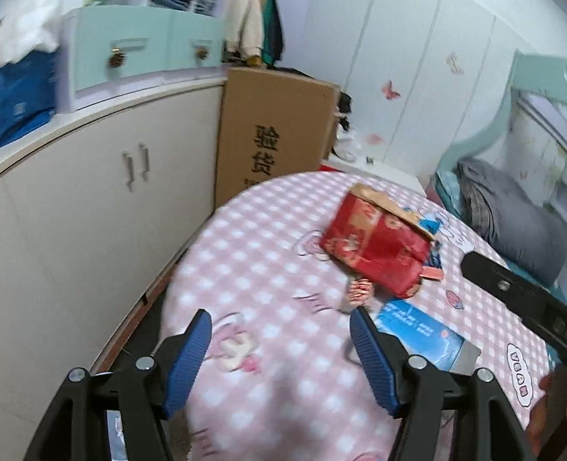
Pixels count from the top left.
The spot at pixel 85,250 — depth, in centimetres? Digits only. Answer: 51.0
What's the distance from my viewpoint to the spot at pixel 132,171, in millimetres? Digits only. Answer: 617
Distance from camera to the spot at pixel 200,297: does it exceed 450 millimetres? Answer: No.
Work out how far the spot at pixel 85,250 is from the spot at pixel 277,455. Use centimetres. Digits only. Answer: 65.8
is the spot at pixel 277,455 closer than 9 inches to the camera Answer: Yes.
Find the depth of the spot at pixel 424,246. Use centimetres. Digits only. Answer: 22.8
